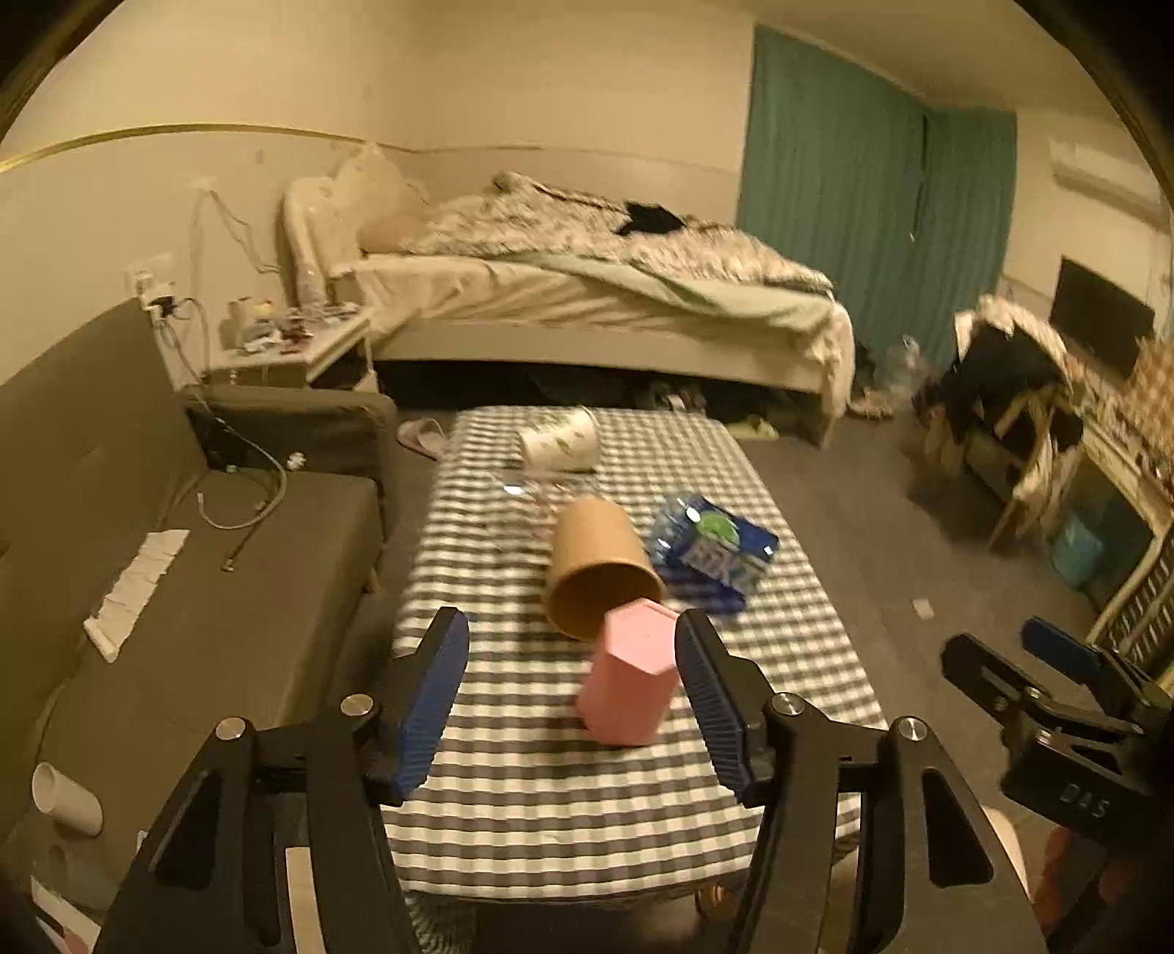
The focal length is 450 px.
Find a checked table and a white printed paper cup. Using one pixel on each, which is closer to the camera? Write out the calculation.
Checked table: at (514, 793), depth: about 24.4 cm
White printed paper cup: at (562, 441), depth: about 48.2 cm
Compare the depths: 24.4 < 48.2
Answer: checked table
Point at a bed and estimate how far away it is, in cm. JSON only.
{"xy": [588, 309], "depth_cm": 140.9}
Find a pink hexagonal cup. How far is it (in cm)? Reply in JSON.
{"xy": [628, 676], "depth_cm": 23.3}
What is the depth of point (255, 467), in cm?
81.7
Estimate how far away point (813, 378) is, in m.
1.526
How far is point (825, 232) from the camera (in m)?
2.442
